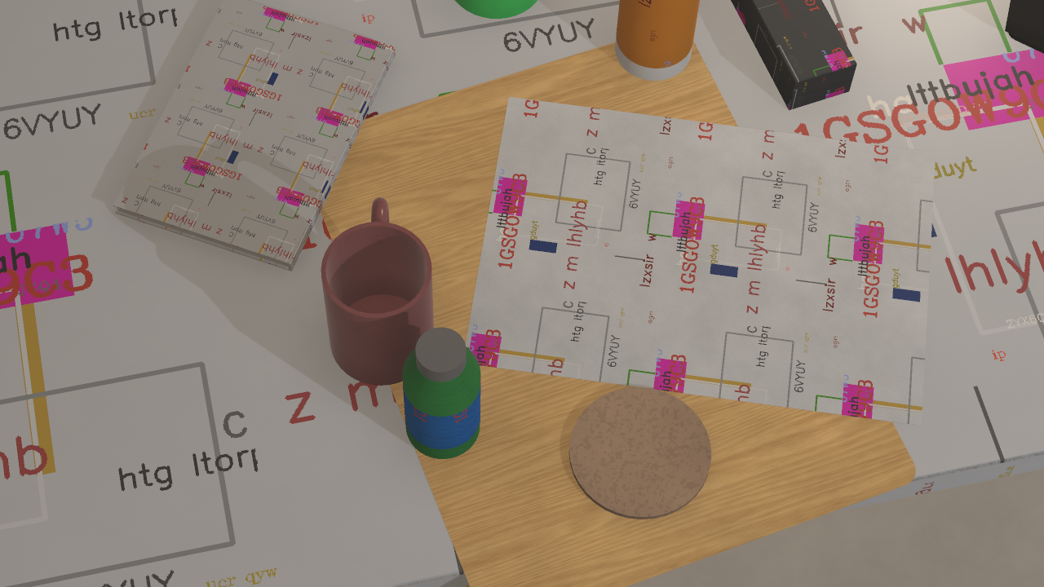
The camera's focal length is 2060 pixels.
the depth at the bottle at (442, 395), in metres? about 1.2 m
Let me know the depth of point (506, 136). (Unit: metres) about 1.4 m
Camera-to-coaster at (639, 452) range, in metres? about 1.3 m
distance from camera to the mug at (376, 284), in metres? about 1.3 m
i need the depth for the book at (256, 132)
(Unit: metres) about 1.4 m
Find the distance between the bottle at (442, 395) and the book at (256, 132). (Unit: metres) about 0.3 m
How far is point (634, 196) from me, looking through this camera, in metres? about 1.4 m
